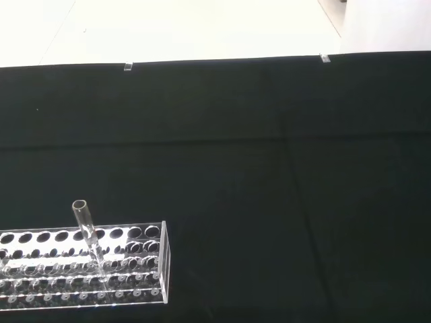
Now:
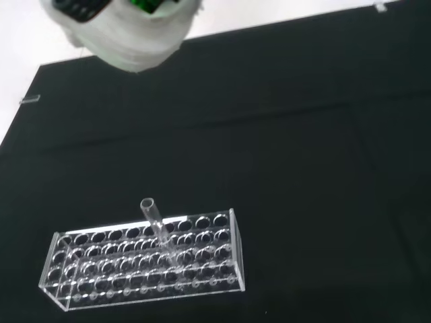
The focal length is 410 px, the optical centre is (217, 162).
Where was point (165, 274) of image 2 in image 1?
[89, 281]
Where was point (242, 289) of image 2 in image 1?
[165, 302]
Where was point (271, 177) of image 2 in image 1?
[208, 198]
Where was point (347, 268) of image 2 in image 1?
[266, 288]
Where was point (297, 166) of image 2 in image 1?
[234, 190]
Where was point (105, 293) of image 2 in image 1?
[24, 297]
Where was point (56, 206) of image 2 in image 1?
out of view
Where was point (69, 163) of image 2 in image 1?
[6, 165]
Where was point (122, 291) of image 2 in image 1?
[43, 296]
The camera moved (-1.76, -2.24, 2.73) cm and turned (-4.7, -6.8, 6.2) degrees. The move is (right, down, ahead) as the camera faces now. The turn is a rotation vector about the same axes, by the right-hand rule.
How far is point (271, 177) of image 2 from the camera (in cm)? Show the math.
Same point in image 1: (208, 198)
Lens distortion: small
Corrected for the turn = (208, 198) rotated by (4.7, 6.8, -6.2) degrees = (259, 163)
Shift in y = 163 - 177 = -14 px
Pixels from centre = 163 - 162 = 1 px
Depth = (focal length * move down - pixels from centre * move ahead) / shift = (410 * (-2.24) - 1 * 2.73) / (-14) = (-918.4 - 2.73) / (-14) = -921.13 / (-14) = 65.8 cm
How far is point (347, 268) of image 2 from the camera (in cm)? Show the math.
Same point in image 1: (266, 288)
Lens distortion: small
Corrected for the turn = (266, 288) rotated by (4.7, 6.8, -6.2) degrees = (326, 246)
Shift in y = 246 - 268 = -22 px
Pixels from centre = 246 - 162 = 84 px
Depth = (focal length * move down - pixels from centre * move ahead) / shift = (410 * (-2.24) - 84 * 2.73) / (-22) = (-918.4 - 229.32) / (-22) = -1147.72 / (-22) = 52.2 cm
